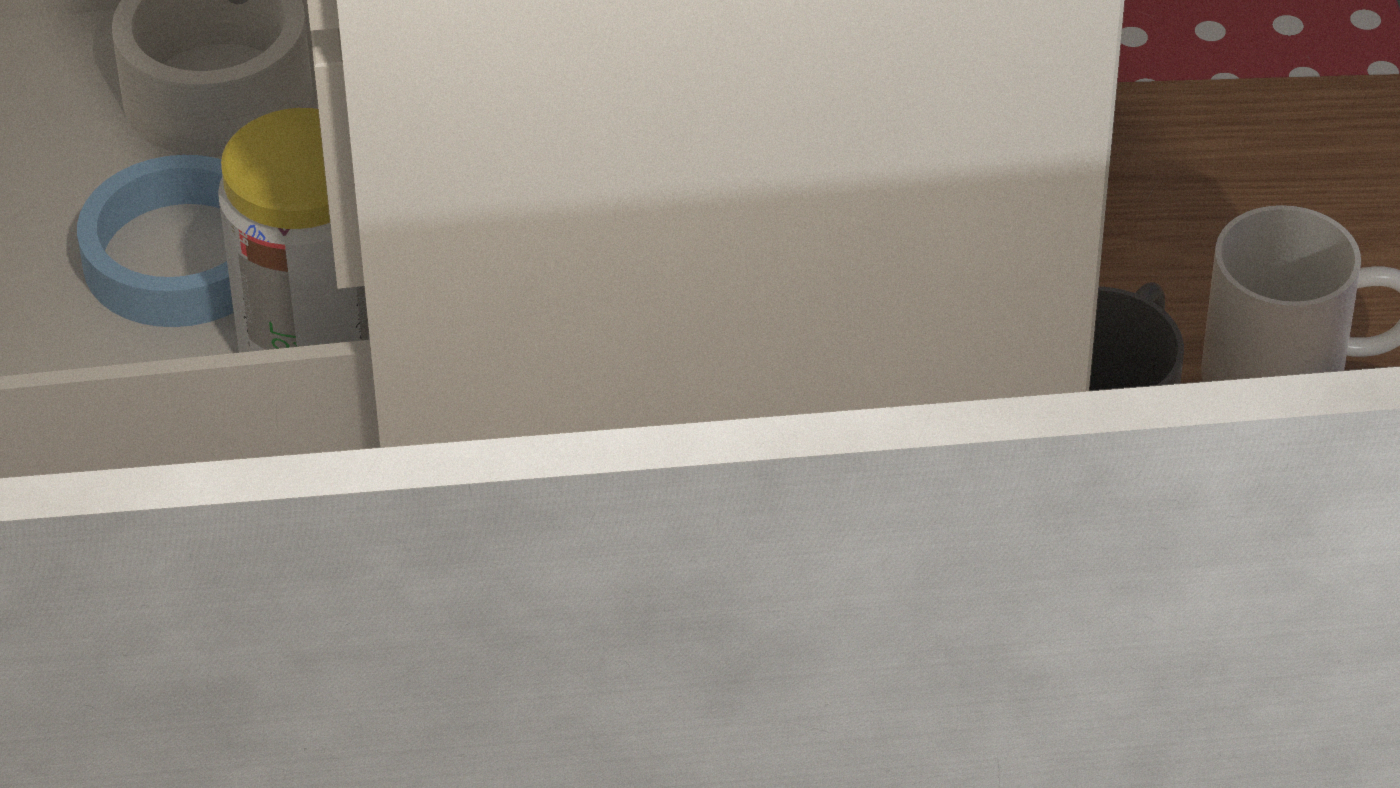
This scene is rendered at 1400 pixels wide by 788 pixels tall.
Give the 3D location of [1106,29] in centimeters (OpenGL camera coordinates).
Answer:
(16.5, 14.8, -158.7)

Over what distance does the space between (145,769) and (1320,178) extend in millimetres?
943

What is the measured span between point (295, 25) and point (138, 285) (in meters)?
0.173

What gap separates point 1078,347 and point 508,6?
0.330m

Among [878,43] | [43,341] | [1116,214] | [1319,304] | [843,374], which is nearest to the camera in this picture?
[878,43]

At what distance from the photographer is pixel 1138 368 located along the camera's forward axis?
199.8 cm

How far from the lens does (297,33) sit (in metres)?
1.925

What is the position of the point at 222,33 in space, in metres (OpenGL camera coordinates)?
(-0.243, 0.184, -1.988)

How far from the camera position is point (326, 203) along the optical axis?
5.688 feet

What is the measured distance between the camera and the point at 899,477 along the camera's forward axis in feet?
4.448

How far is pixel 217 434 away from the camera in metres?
1.719

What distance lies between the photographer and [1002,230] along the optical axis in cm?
166.0

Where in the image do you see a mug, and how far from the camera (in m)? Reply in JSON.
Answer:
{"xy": [1287, 297], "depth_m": 2.053}

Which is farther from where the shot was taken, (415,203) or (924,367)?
(924,367)

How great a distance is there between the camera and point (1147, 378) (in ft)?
6.551

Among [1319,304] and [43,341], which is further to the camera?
[1319,304]

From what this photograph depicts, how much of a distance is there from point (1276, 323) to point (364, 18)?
24.41 inches

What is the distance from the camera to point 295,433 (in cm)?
172.5
